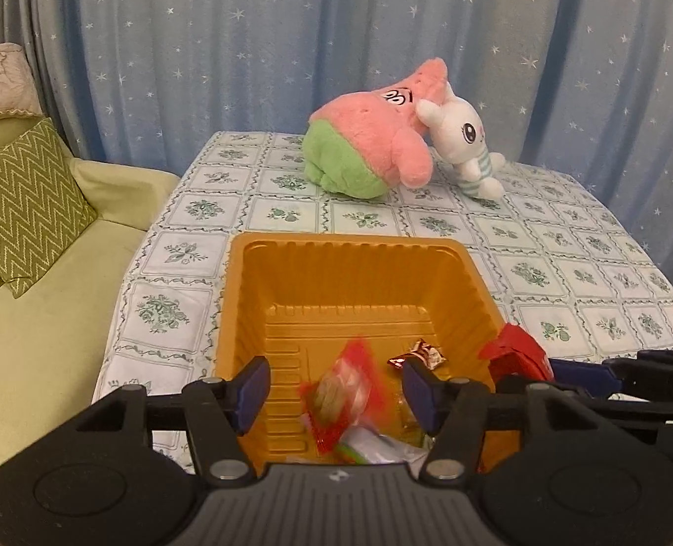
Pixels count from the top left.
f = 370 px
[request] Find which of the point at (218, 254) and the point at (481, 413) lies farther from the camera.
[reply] point at (218, 254)
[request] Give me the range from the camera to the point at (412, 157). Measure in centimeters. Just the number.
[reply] 41.9
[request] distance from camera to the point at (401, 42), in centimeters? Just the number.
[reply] 65.8
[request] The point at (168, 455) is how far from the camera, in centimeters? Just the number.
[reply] 21.9
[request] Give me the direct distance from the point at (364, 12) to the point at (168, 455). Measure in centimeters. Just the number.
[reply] 83.6
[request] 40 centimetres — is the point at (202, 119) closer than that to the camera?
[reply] no
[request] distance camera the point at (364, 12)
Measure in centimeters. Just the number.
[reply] 65.0
